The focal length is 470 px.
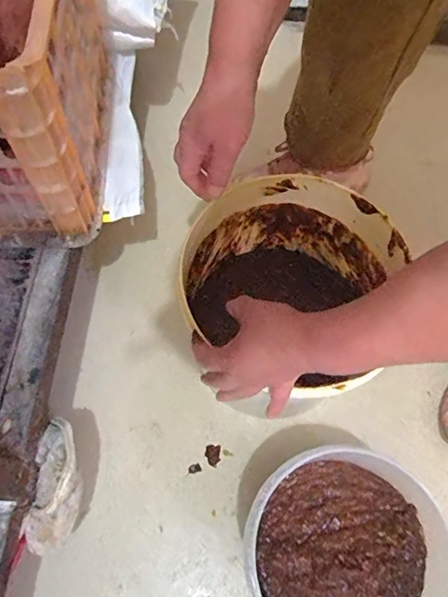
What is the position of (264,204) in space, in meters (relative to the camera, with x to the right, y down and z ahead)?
(0.051, -0.119, 0.591)

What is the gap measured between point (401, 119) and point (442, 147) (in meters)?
0.111

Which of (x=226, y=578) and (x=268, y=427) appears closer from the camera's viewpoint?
(x=226, y=578)

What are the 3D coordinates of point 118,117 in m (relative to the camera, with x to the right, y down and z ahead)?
(-0.153, -0.262, 0.680)

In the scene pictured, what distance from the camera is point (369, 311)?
319 millimetres

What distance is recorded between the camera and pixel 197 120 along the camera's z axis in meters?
0.419

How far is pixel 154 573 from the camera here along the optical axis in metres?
0.610

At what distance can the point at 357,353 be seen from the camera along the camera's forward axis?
322mm

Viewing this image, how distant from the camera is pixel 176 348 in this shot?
2.400ft

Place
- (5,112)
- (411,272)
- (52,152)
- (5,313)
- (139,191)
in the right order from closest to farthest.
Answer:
(411,272), (5,112), (52,152), (5,313), (139,191)

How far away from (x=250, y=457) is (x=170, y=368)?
0.579 feet

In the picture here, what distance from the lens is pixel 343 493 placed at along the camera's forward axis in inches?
20.77

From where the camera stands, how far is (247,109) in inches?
15.89

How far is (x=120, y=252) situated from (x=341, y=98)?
0.414m

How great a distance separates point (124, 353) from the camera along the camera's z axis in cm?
73.1

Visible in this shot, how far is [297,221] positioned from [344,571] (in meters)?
0.409

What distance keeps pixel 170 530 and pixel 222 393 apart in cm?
27.1

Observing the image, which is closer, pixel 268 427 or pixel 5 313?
pixel 5 313

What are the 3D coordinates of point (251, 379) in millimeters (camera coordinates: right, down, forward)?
(24, 72, 418)

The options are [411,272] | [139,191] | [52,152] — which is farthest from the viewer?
[139,191]

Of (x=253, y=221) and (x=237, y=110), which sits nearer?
(x=237, y=110)

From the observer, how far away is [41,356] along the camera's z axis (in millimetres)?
549

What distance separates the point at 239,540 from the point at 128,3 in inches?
29.25
